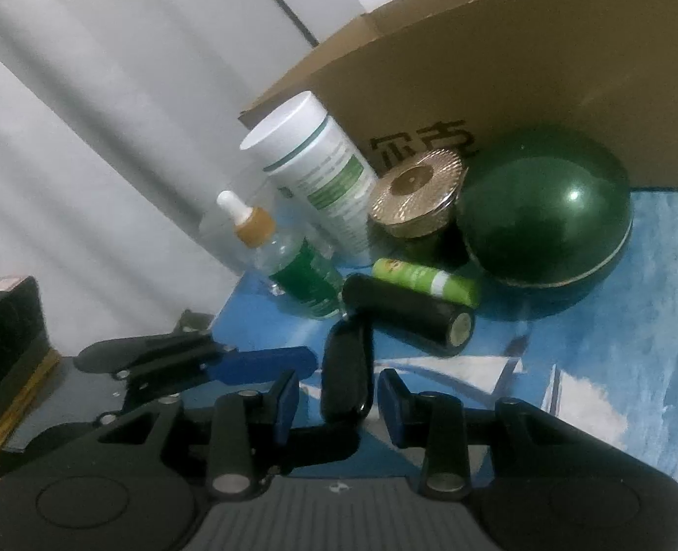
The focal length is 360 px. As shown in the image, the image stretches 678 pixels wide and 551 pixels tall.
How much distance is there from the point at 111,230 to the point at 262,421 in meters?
0.965

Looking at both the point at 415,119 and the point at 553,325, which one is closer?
the point at 553,325

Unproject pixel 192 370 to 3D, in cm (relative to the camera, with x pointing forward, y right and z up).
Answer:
(17.9, -7.8, -5.0)

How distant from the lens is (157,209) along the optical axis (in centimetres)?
89.5

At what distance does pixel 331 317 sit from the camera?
219 millimetres

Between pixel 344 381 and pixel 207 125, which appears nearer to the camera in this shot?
pixel 344 381

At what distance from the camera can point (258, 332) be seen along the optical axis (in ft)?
0.844

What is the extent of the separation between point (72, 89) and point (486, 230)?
3.412 feet

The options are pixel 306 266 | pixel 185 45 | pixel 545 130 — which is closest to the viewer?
pixel 545 130

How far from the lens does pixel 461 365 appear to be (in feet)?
0.487

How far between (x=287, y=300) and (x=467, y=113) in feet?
0.561

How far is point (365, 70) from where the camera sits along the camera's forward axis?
0.522 ft

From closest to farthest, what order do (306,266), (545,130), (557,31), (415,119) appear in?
(557,31) < (545,130) < (415,119) < (306,266)

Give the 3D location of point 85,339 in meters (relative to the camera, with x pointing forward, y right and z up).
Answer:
(0.859, -0.733, -0.176)

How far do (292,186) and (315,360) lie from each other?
9.5 centimetres

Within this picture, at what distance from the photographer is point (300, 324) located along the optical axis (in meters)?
0.233

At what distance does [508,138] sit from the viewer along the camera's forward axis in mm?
137

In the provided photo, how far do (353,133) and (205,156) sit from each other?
89.9 cm

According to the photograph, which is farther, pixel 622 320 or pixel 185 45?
pixel 185 45

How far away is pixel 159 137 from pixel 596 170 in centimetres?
99.3

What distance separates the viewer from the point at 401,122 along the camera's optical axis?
18.0cm

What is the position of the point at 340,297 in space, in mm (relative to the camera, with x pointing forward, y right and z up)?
(200, 1, -12)

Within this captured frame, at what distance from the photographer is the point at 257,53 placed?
1088 millimetres
